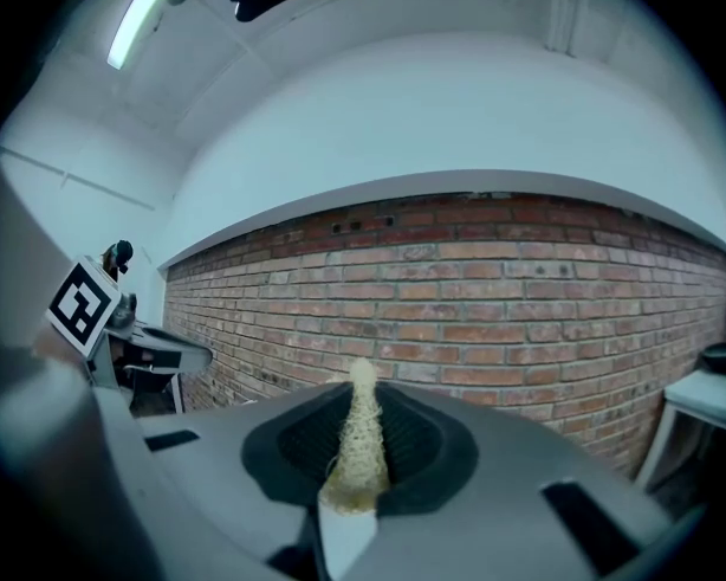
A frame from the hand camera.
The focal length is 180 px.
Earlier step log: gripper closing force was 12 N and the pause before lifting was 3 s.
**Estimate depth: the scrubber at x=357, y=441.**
Looks like 0.085 meters.

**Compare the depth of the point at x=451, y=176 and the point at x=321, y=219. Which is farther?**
It's the point at x=321, y=219.

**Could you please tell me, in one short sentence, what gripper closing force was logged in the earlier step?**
The logged gripper closing force was 12 N.

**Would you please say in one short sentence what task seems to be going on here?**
A gripper seems to be holding a pale yellow, fibrous scrubber-like item, perhaps to move it or clean with it.

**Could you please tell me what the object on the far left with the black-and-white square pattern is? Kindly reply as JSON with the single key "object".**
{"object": "a printed square marker, similar to a fiducial tag"}

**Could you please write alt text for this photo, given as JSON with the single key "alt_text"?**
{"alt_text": "Fisheye view from a gripper holding a pale yellow, rough-textured item in front of a red brick wall, with white walls above."}

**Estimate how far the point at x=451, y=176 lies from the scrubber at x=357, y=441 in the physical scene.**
It's about 0.543 meters.

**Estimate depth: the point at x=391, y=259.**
It's about 0.533 meters away.

